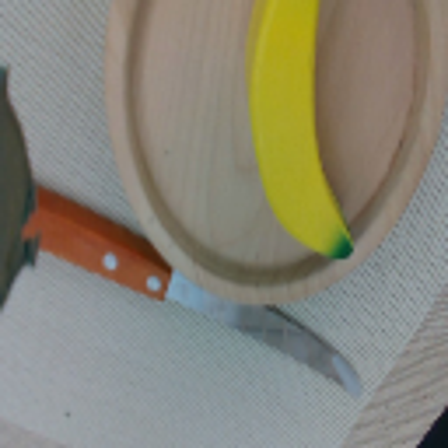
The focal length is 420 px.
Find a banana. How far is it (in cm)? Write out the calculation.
Location: (299, 120)
Endpoints: (252, 136), (314, 127)
Apparent size = √((314 − 252)² + (136 − 127)²) = 63 px
True size ≈ 2.1 cm
Depth = focal length × true size / apparent size = 420 × 2.1 / 63 = 14.0 cm
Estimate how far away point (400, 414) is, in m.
0.228
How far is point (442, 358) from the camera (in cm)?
21.4
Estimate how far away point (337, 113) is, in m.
0.162
